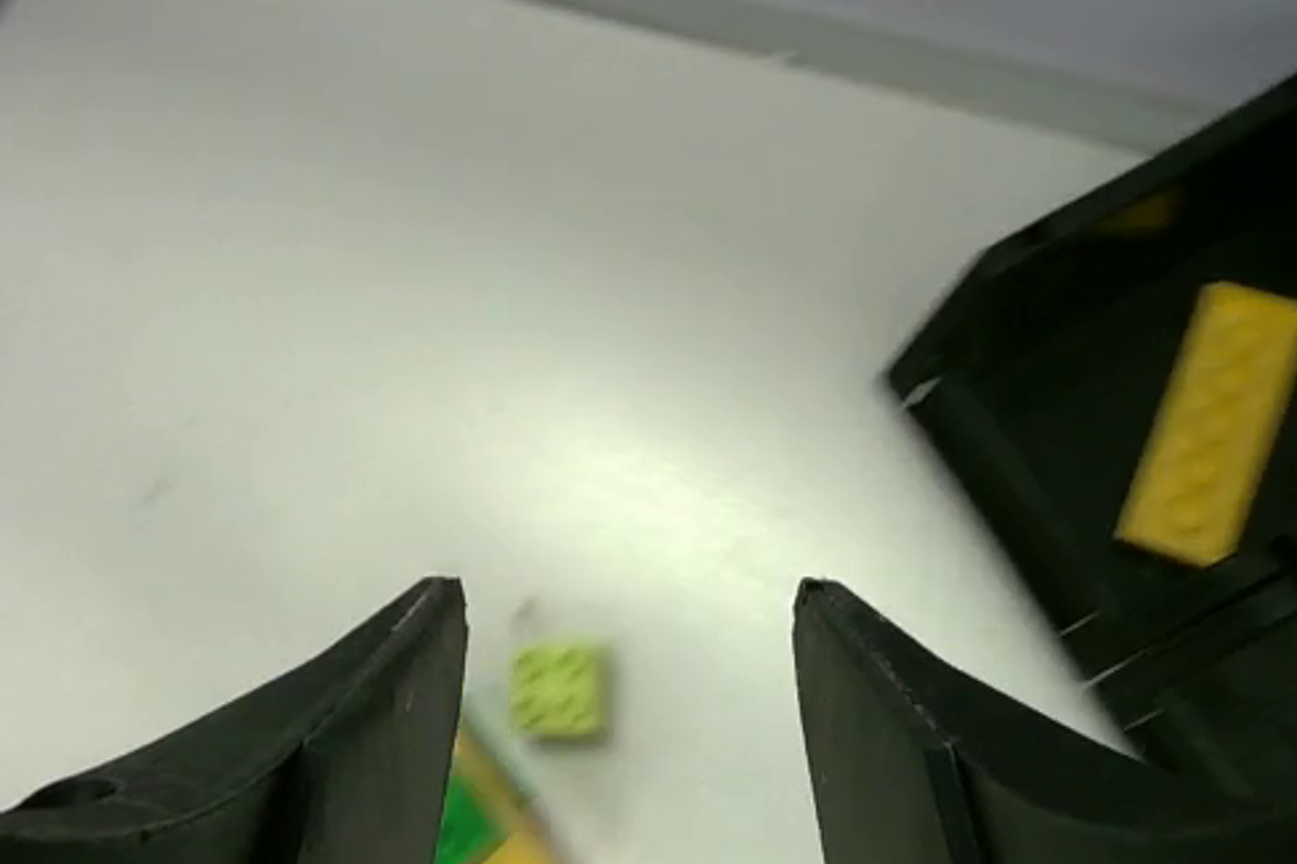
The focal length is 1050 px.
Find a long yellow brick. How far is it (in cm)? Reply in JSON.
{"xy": [1218, 418], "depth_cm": 34.4}
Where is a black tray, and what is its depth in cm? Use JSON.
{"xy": [997, 328], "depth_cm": 34.8}
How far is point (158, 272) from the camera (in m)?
0.501
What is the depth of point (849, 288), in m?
0.404
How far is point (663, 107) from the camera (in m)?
0.453
